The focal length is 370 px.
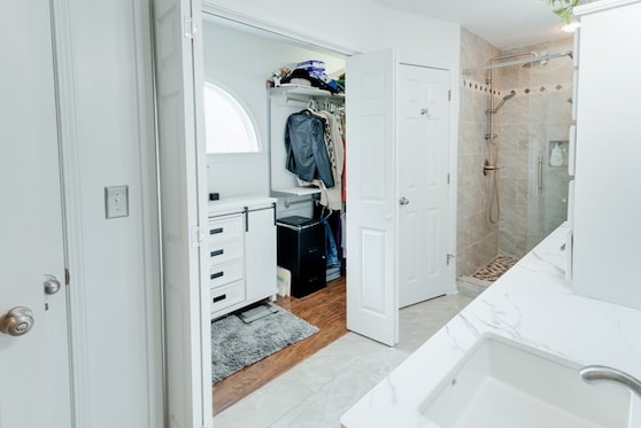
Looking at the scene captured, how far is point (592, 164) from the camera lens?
1.21 metres

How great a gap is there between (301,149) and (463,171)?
1.54 meters

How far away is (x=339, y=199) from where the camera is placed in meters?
3.71

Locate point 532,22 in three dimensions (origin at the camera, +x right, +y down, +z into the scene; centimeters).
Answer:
(181, -164, 311)

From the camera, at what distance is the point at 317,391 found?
206 centimetres

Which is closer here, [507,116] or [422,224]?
[422,224]

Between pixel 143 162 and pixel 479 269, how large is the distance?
11.2ft

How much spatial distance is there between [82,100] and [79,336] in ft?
2.75

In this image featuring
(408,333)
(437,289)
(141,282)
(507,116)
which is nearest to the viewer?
(141,282)

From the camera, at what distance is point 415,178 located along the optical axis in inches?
120

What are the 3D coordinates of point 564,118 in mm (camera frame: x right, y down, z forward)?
(2363, -923, 3525)

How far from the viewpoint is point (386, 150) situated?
237cm

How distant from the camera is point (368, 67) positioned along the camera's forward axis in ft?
7.96

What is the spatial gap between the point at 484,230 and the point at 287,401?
9.22ft

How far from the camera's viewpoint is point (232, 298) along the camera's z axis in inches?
116

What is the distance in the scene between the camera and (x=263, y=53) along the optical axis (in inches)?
134

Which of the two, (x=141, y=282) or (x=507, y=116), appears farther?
(x=507, y=116)

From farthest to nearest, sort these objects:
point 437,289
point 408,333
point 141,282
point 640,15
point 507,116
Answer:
1. point 507,116
2. point 437,289
3. point 408,333
4. point 141,282
5. point 640,15

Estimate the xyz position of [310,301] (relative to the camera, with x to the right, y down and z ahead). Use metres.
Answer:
(-0.08, 0.77, 3.30)

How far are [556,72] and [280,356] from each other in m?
3.63

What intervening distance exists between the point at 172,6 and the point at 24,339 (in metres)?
1.11

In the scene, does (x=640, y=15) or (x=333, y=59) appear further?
(x=333, y=59)

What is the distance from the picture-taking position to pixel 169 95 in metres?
1.39
